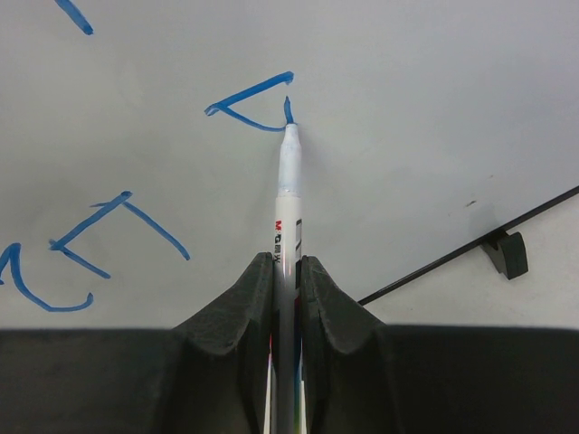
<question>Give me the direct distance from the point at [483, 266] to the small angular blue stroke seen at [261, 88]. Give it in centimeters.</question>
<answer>Approx. 19.4 cm.</answer>
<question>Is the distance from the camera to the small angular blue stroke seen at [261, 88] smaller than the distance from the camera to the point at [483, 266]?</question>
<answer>Yes.</answer>
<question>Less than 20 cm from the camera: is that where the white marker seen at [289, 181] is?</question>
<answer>Yes.</answer>
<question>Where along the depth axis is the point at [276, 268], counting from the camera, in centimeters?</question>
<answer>Approx. 12.8 cm.</answer>
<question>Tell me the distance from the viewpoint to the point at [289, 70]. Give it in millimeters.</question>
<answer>Approx. 137 mm.</answer>
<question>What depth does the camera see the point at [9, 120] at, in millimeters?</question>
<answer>Approx. 127 mm.</answer>
